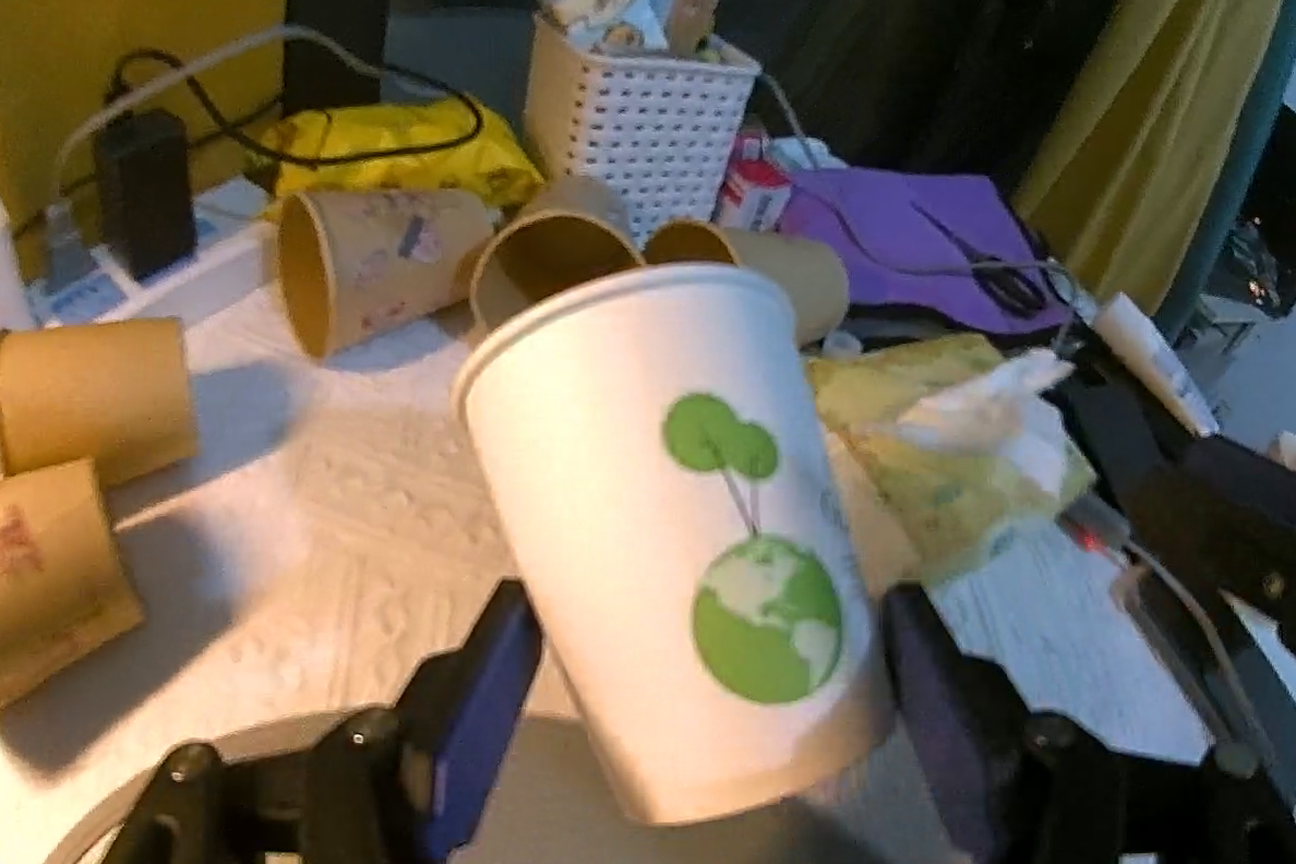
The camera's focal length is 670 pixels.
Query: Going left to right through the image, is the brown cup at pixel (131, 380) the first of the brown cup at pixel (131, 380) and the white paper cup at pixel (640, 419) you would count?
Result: Yes
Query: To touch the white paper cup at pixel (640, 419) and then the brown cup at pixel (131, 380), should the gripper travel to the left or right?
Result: Left
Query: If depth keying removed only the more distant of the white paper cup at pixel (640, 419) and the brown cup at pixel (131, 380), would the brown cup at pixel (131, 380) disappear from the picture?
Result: Yes
